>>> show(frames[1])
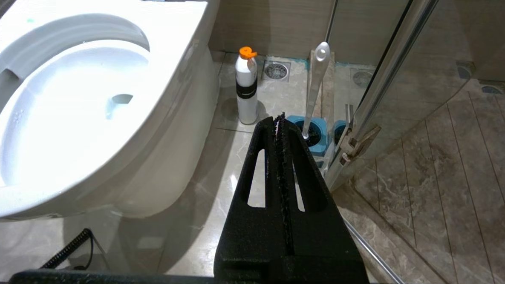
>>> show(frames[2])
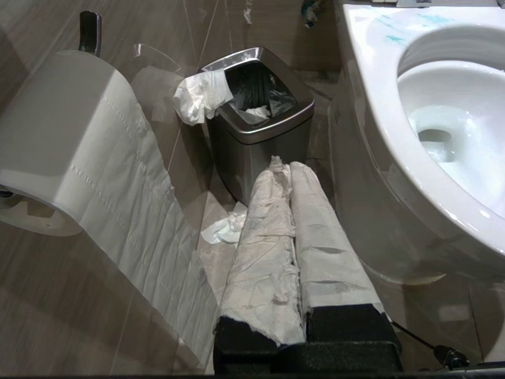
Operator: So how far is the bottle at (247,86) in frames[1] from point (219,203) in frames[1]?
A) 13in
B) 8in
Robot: A
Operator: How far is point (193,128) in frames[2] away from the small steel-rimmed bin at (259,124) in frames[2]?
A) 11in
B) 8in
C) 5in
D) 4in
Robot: B
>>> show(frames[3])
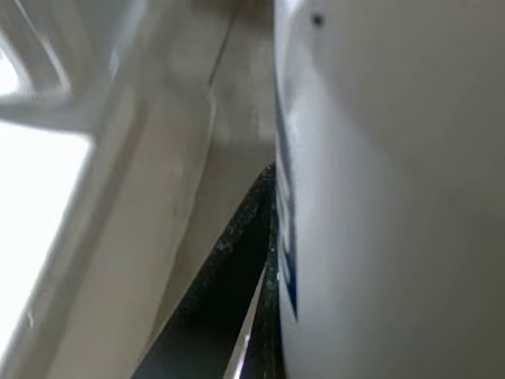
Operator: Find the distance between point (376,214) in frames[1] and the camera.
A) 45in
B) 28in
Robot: B
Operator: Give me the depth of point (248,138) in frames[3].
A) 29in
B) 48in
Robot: A
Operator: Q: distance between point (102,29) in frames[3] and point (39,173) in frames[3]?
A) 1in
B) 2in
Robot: B
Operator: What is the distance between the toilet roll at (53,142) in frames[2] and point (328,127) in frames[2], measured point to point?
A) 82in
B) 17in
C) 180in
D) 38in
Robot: D
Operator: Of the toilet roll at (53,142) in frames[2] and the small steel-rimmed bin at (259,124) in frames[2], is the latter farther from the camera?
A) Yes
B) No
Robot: A
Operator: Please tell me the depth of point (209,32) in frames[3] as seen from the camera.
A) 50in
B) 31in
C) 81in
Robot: B
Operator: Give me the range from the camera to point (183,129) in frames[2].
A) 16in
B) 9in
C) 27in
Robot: C
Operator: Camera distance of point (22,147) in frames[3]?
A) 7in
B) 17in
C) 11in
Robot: C
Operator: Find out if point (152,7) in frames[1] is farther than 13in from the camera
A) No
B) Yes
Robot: B
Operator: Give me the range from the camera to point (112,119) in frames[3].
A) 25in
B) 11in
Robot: B
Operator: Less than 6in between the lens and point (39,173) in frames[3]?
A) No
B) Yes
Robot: A
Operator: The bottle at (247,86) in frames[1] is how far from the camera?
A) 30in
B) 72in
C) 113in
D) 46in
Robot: A
